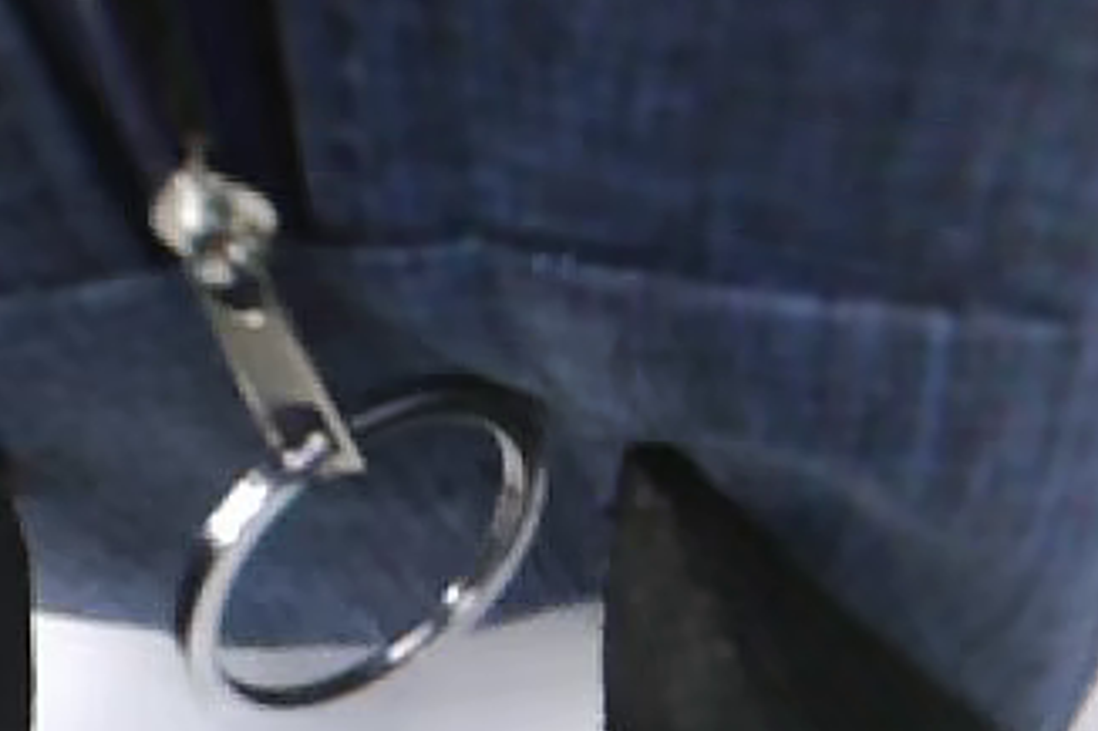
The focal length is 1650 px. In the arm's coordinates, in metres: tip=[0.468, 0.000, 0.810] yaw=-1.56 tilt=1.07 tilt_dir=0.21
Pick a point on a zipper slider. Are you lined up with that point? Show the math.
Zipper slider: pixel (213, 220)
Going straight down, the gripper lands at: (305, 565)
Offset right in the picture ≈ 0.008 m (measured parallel to the ground, though from here the point appears left of the landing spot)
Offset up in the picture ≈ 0.003 m
Picture right, in the arm's axes = (cos(yaw), sin(yaw)) = (cos(-1.56), sin(-1.56)) = (0.011, -1.000)
Picture up, in the arm's axes = (-sin(yaw), cos(yaw)) = (1.000, 0.011)
Move = offset right * picture right + offset up * picture up = 0.008 * (0.011, -1.000) + 0.003 * (1.000, 0.011) = (0.003, -0.008) m
Goal = tip + move = (0.468, 0.000) + (0.003, -0.008) = (0.471, -0.008) m
Length of the move = sqrt(0.003^2 + (-0.008)^2) = 0.009 m
Lined up (within 0.02 m)? 0.009 < 0.02, so yes
